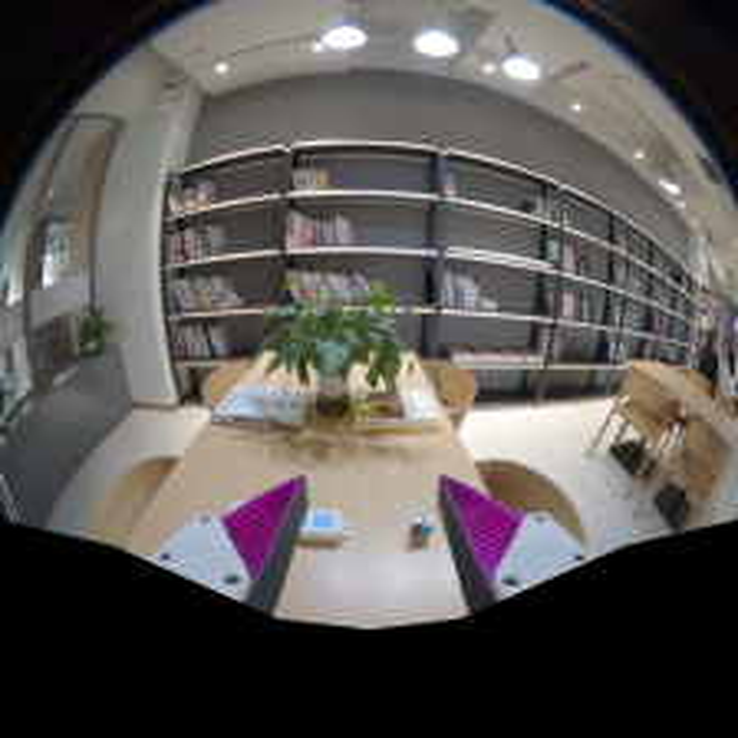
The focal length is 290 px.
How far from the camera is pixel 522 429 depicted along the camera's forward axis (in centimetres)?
199.3

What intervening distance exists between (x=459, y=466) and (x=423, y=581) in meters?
0.298

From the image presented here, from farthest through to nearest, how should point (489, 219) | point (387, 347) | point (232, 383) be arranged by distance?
1. point (489, 219)
2. point (232, 383)
3. point (387, 347)

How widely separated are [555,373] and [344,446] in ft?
9.043

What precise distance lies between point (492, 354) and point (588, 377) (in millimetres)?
1575

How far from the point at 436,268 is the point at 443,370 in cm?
98.7

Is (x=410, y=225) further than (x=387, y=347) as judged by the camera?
Yes

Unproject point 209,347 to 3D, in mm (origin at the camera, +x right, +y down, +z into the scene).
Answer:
(-1341, -172, 2142)

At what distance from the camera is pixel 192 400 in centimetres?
227.6

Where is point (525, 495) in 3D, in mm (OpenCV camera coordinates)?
(370, 304, 563)

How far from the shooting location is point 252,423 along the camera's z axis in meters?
0.700

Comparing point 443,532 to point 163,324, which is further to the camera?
point 163,324

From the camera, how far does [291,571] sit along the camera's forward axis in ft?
1.113

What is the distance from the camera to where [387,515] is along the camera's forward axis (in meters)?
0.461

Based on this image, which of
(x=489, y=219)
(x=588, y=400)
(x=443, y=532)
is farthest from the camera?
(x=588, y=400)

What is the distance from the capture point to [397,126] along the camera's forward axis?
167.9 cm

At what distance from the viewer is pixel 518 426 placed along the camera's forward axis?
2033mm

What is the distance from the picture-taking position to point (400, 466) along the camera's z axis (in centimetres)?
59.1

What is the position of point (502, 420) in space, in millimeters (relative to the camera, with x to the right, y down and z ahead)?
(1069, 418, 2129)

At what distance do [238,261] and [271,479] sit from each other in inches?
81.67

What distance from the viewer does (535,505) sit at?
0.527 meters

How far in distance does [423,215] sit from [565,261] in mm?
1292

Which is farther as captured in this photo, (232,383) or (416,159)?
(416,159)
